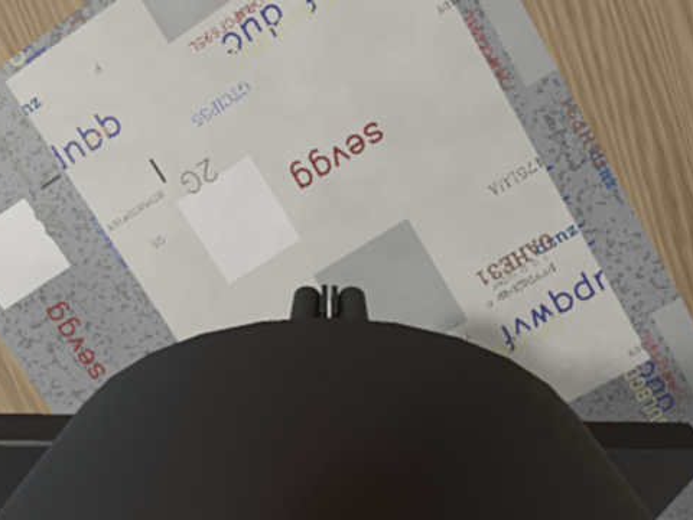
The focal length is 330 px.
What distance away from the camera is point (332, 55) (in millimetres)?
164

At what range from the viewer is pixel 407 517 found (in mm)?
20

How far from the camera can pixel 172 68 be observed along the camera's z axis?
163 millimetres

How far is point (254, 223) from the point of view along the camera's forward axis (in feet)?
0.563

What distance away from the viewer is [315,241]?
0.569 feet

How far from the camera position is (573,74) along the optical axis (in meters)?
0.169

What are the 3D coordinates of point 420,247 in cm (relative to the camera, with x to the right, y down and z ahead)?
(3.8, -0.7, 17.5)

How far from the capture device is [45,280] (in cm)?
17.2

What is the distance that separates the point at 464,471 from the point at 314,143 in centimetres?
16.4

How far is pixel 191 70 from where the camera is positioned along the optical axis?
163mm

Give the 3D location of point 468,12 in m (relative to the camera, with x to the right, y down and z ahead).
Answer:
(0.058, -0.120, 0.164)

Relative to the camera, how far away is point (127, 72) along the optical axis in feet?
0.533

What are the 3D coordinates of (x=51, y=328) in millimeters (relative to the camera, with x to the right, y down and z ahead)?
(-163, 38, 175)

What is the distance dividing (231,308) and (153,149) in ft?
0.301

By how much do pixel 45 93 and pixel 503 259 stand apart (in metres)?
0.250

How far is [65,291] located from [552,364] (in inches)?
10.41
